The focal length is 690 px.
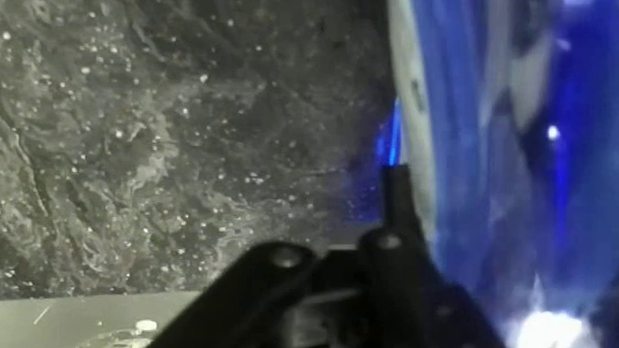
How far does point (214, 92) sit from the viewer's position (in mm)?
210

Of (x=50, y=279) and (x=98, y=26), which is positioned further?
(x=50, y=279)

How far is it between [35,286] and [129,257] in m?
0.04

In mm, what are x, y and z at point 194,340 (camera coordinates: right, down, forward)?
(-16, 23, 101)

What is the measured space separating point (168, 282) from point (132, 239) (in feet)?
0.08

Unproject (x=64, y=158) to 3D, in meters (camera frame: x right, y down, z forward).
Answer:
(-0.077, -0.005, 0.226)

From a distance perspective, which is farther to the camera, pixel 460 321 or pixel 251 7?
pixel 251 7

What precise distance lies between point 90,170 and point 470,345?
16.8cm

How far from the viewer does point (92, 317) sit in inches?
19.75

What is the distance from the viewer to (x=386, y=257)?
0.394ft

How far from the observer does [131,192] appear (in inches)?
9.28

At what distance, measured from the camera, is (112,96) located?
212mm

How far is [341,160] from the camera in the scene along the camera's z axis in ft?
0.75

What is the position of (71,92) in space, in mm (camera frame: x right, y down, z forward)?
(-70, -25, 211)

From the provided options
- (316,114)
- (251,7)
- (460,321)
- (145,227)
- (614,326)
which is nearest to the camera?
(460,321)

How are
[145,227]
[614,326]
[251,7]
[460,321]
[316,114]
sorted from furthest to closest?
1. [145,227]
2. [316,114]
3. [251,7]
4. [614,326]
5. [460,321]

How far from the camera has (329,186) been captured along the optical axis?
23.4 cm

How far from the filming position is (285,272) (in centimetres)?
11.6

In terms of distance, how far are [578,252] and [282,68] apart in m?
0.11

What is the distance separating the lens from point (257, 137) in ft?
0.73

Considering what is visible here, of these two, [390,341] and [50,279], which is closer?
[390,341]

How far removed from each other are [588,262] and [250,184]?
0.420 ft

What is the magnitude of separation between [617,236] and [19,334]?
1.516ft
